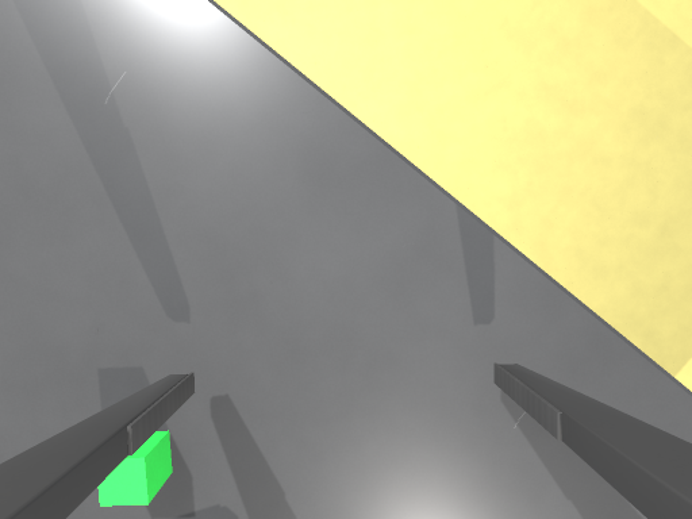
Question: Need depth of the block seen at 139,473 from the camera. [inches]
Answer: It's about 4.9 in away.

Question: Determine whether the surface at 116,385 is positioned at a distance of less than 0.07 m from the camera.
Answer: no

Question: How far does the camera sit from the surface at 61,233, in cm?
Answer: Depth: 13.5 cm.

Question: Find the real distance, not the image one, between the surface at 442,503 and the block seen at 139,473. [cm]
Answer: roughly 11.3 cm

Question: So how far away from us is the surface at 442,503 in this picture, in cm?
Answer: I'd estimate 14.2 cm.

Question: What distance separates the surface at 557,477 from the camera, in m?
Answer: I'd estimate 0.141 m.

